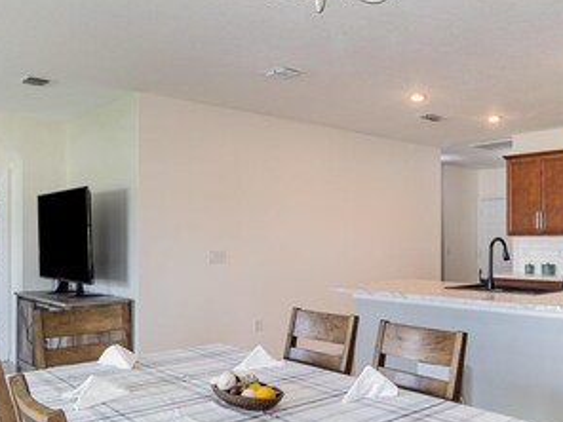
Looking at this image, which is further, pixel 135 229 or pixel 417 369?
pixel 135 229

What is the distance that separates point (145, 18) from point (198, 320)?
109 inches

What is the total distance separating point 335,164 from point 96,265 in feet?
8.71

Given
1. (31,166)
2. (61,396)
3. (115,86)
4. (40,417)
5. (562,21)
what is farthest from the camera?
(31,166)

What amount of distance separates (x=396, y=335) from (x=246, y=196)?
3.74 m

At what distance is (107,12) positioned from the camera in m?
3.51

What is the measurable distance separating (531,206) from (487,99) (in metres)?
1.70

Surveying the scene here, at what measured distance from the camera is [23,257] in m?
6.67

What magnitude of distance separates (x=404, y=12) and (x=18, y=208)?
5.01 metres

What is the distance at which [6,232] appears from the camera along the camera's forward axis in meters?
6.87

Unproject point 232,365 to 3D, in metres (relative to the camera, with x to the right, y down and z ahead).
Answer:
(-0.19, 0.66, 2.43)

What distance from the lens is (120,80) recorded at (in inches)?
193

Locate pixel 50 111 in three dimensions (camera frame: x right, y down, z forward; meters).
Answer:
(-2.21, -0.95, 6.32)

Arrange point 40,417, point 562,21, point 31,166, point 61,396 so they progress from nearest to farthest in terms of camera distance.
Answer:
point 40,417 < point 61,396 < point 562,21 < point 31,166

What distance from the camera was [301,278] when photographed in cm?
604

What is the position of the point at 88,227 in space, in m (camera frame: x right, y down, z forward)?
(-1.63, 0.17, 5.41)

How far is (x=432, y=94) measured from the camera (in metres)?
4.76

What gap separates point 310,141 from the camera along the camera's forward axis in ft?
20.5

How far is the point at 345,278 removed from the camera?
6.42 metres

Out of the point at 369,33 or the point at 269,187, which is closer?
the point at 369,33

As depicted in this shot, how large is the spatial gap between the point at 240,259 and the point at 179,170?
101 cm

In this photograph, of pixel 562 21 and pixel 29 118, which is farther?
pixel 29 118

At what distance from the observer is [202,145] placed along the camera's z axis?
553 centimetres
